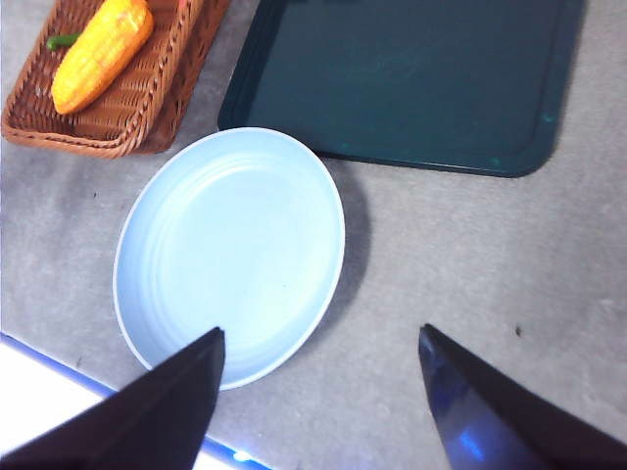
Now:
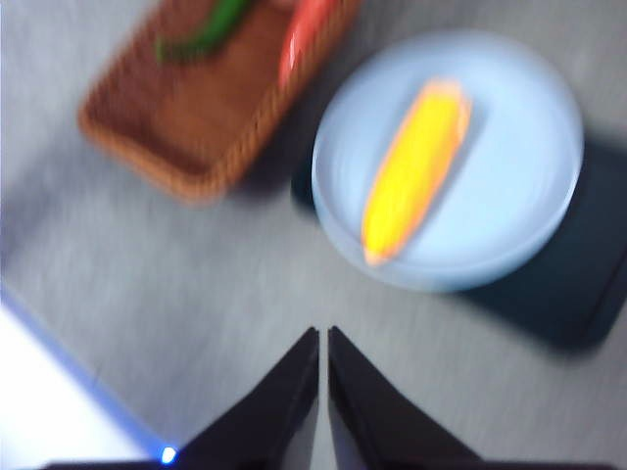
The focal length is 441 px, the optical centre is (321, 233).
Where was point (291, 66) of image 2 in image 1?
[179, 1]
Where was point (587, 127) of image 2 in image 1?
out of view
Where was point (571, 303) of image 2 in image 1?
[513, 122]
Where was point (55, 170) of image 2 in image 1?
[2, 196]
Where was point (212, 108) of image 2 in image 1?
[127, 82]
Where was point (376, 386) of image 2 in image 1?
on the gripper
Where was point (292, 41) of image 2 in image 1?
out of view
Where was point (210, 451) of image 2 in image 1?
on the gripper
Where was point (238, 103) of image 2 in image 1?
[150, 68]
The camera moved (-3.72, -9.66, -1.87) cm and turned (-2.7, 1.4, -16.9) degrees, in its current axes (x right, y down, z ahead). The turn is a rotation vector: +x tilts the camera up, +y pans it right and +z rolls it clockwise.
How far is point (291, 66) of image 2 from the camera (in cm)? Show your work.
Match in image 1: (179, 1)
Lens distortion: small
Corrected for the turn = (179, 1) rotated by (2.7, -1.4, 16.9) degrees = (242, -62)
Parallax in y = -62 − 66 = -128 px
Pixels from centre = -62 − 233 = -295 px
Depth = (focal length × move down − pixels from centre × move ahead) / parallax = (441 × (-9.66) − (-295) × (-1.87)) / (-128) = (-4260.06 − 551.65) / (-128) = -4811.71 / (-128) = 37.6 cm
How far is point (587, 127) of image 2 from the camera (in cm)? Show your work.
Match in image 1: out of view, so can't triangulate
Depth by eye ≈ 35.5 cm
